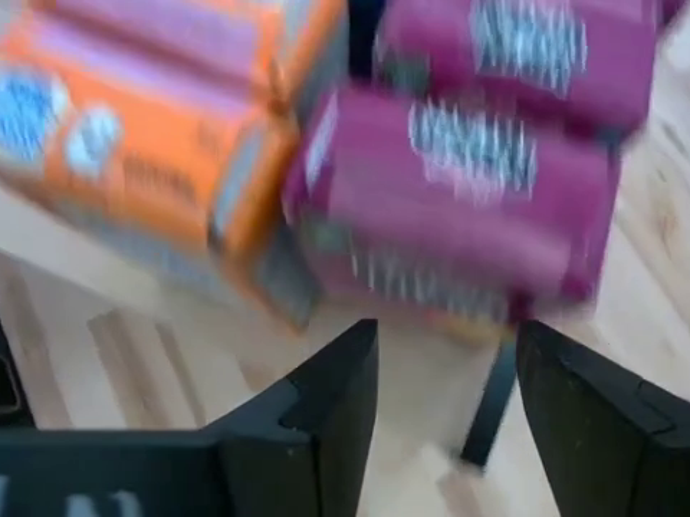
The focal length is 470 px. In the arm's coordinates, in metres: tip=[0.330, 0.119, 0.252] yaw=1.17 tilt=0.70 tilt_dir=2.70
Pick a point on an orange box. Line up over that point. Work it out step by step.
Orange box: at (259, 42)
Spot straight below the gripper: (422, 381)
Offset right in the image ≈ -0.048 m
Offset up in the image ≈ 0.069 m
Image right, in the arm's axes = (cos(yaw), sin(yaw)) = (cos(1.17), sin(1.17)) = (0.390, 0.921)
Image up, in the arm's axes = (-sin(yaw), cos(yaw)) = (-0.921, 0.390)
Move = offset right · image right + offset up · image up = -0.048 · (0.390, 0.921) + 0.069 · (-0.921, 0.390) = (-0.082, -0.017) m
New position = tip + move = (0.330, 0.119) + (-0.082, -0.017) = (0.248, 0.102) m
Length of the move = √((-0.082)² + (-0.017)²) = 0.084 m
Lined up before moving (within 0.02 m)? 0.084 ≥ 0.02, so no
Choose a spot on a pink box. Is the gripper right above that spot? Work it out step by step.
Pink box: at (450, 201)
Spot straight below the gripper: (422, 381)
Offset right in the image ≈ -0.002 m
Offset up in the image ≈ 0.028 m
Image right, in the arm's axes = (cos(yaw), sin(yaw)) = (cos(1.17), sin(1.17)) = (0.390, 0.921)
Image up, in the arm's axes = (-sin(yaw), cos(yaw)) = (-0.921, 0.390)
Move = offset right · image right + offset up · image up = -0.002 · (0.390, 0.921) + 0.028 · (-0.921, 0.390) = (-0.027, 0.009) m
New position = tip + move = (0.330, 0.119) + (-0.027, 0.009) = (0.303, 0.128) m
Length of the move = √((-0.027)² + 0.009²) = 0.028 m
Lined up (within 0.02 m)? 0.028 ≥ 0.02, so no
